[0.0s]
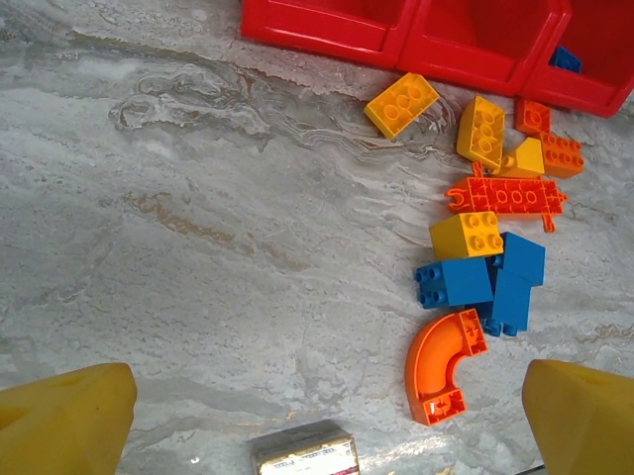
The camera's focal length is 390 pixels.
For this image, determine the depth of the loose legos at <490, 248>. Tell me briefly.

Estimated at 27.5 cm.

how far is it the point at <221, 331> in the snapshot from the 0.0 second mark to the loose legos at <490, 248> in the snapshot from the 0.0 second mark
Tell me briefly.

About 19.2 cm, straight-line.

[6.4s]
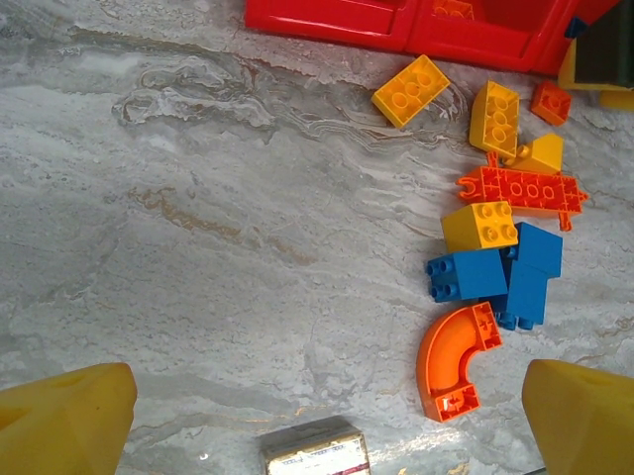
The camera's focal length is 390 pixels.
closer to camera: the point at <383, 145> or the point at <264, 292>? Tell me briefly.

The point at <264, 292>, I think.

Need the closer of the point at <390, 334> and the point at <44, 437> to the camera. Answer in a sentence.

The point at <44, 437> is nearer the lens.

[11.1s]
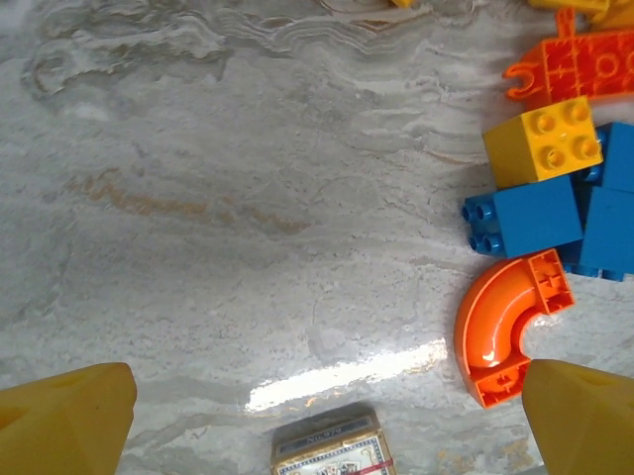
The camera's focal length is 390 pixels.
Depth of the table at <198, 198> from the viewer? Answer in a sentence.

It's about 20.3 cm away.

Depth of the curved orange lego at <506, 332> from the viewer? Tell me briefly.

Somewhere near 20.3 cm.

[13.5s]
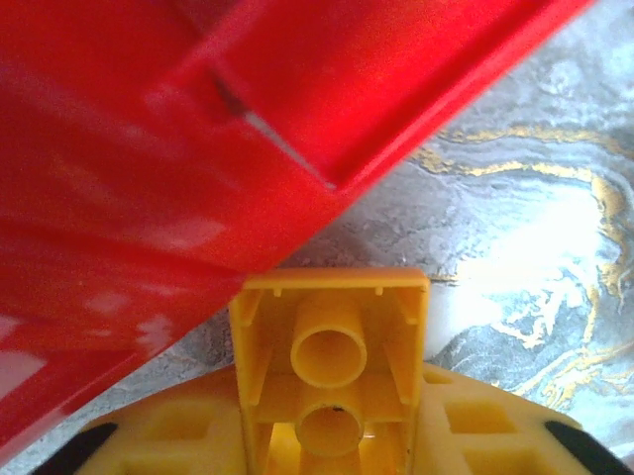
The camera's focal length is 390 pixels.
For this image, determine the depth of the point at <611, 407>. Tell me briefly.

Approximately 9.7 cm.

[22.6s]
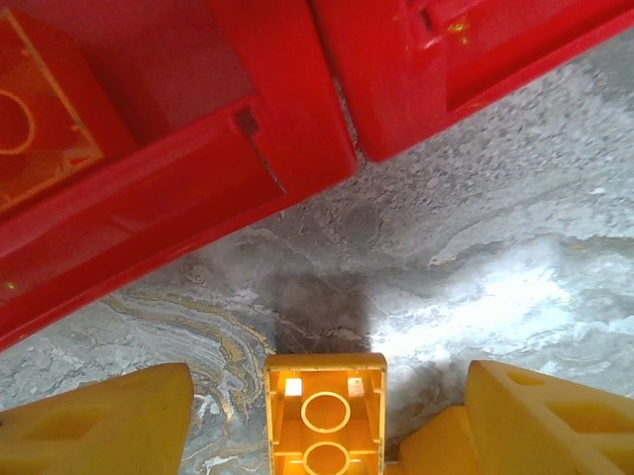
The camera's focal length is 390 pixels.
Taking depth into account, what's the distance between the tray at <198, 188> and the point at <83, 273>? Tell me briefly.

Around 3.2 cm.

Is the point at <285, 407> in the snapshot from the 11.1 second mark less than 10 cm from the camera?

No

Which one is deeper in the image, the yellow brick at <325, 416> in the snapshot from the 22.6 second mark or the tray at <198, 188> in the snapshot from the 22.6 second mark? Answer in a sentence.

My answer is the yellow brick.

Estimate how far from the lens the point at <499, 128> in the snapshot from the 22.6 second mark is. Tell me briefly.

Depth: 10.6 cm.

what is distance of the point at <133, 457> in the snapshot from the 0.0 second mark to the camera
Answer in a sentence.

The point at <133, 457> in the snapshot from the 0.0 second mark sits about 20.9 cm away.

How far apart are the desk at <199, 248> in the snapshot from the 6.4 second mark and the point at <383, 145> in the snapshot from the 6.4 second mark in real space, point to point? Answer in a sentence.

That's roughly 15.8 cm.

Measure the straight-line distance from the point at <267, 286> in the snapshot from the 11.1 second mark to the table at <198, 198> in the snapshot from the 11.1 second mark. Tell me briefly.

About 5.9 cm.

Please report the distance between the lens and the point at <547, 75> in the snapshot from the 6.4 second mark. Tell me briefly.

Maybe 36.5 cm.

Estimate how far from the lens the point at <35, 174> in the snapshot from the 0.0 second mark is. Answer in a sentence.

I'd estimate 22.7 cm.

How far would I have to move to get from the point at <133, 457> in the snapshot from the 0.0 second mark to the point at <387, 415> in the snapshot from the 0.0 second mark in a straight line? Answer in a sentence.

It comes to 15.6 cm.

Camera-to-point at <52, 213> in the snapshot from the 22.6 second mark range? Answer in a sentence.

The camera is 6.5 cm from the point at <52, 213> in the snapshot from the 22.6 second mark.

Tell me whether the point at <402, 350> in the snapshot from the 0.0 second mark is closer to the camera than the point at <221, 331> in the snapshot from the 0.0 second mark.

No

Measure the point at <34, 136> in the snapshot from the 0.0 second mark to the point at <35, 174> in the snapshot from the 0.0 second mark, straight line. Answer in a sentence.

I get 2.5 cm.

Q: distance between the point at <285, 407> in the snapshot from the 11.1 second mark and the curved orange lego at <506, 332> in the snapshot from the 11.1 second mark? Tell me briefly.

Straight line: 12.4 cm.

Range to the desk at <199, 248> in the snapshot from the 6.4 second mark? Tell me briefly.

24.3 cm, roughly.

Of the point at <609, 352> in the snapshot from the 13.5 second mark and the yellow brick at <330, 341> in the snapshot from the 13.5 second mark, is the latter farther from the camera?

No

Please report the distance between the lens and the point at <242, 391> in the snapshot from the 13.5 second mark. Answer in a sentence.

That's 6.5 cm.

